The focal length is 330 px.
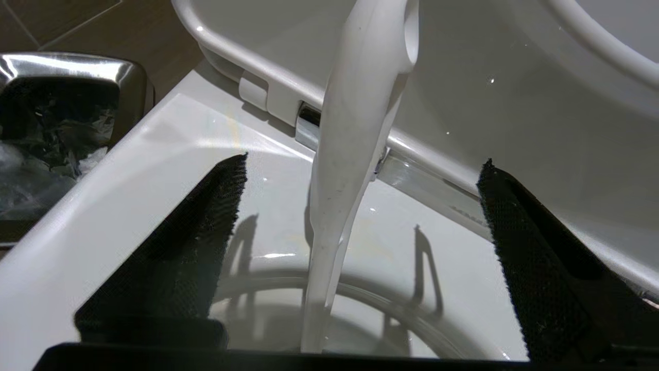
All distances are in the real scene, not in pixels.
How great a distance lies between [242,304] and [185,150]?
0.359 ft

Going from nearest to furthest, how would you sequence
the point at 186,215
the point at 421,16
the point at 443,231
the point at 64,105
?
the point at 186,215, the point at 421,16, the point at 443,231, the point at 64,105

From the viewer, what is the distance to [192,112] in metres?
0.210

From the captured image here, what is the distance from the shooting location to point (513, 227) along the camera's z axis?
0.099 m

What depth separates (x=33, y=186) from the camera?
35.0 centimetres

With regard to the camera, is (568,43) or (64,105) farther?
(64,105)

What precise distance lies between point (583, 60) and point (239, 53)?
0.156m

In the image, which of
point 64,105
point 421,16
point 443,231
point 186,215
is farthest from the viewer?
point 64,105

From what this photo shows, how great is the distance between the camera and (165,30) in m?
0.545

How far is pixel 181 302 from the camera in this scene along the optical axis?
73 millimetres

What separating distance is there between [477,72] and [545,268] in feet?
0.260

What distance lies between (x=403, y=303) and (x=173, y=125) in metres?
0.176

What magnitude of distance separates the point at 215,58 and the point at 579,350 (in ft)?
0.694

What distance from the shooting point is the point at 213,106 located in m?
0.213

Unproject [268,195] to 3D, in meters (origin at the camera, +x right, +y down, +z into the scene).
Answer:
(-0.036, 0.006, 0.193)

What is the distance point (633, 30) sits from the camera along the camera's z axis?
3.99 inches

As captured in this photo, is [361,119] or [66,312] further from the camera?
[66,312]

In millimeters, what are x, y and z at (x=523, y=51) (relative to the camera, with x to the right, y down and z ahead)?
(66, -46, 113)

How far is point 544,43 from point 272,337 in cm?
24.8

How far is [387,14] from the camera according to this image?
0.301ft

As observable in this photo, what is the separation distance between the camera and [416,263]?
18.7cm

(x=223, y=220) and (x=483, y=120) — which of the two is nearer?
(x=223, y=220)

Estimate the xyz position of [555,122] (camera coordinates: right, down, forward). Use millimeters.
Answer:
(87, -24, 127)
